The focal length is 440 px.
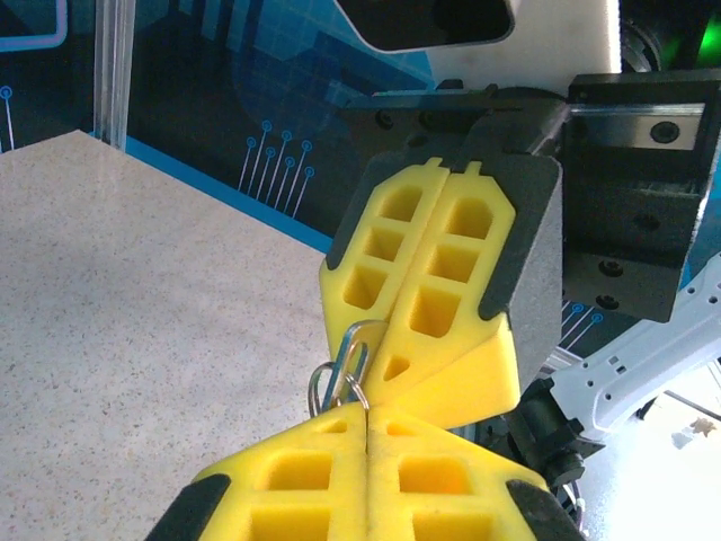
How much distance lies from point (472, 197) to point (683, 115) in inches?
2.01

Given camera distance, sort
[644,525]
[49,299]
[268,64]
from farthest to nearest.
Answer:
[268,64], [644,525], [49,299]

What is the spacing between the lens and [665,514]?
0.57 metres

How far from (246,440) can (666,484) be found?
0.59 meters

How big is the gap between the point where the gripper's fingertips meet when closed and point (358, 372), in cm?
1.2

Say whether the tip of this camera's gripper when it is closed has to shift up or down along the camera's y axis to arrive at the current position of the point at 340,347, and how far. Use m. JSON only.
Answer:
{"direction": "up", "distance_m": 0.017}

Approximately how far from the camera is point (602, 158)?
11.3cm

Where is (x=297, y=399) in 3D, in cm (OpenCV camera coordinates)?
(-7.1, 14.7, 49.6)

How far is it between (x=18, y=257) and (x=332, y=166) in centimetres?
43.8

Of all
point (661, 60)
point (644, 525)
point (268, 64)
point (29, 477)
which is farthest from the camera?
point (268, 64)

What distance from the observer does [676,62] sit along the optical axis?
173 millimetres

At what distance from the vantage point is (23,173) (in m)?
0.61

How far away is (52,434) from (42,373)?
0.219 feet

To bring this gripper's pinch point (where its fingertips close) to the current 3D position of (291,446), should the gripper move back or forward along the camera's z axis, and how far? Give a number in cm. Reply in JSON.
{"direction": "back", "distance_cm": 2.1}

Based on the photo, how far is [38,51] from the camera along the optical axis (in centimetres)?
60.2

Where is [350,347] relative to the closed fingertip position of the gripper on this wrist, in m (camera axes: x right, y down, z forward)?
(-0.003, -0.017, 0.003)

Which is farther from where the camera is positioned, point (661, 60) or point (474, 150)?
point (661, 60)

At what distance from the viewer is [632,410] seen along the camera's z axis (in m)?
0.40

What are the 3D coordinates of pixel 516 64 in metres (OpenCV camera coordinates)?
(0.043, -0.056, 0.119)

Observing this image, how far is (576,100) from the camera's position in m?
0.11

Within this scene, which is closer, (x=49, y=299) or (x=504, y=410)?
(x=504, y=410)

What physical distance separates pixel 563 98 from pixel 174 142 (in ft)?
2.58

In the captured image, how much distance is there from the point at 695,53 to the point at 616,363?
298mm

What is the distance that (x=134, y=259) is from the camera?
56.2cm

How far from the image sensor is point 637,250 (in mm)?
120

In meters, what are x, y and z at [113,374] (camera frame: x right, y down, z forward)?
(-0.248, 0.105, 0.437)

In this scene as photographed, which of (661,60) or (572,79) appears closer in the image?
(572,79)
